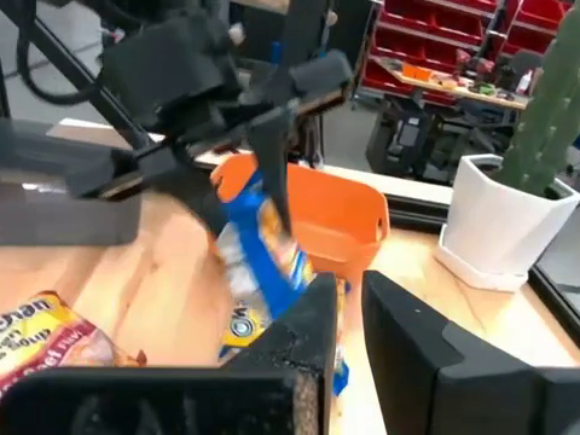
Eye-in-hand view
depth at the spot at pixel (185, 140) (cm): 23.3
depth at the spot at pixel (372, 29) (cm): 365.9
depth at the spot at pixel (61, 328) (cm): 29.1
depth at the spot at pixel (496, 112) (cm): 347.5
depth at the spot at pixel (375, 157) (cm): 296.3
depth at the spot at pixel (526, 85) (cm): 301.6
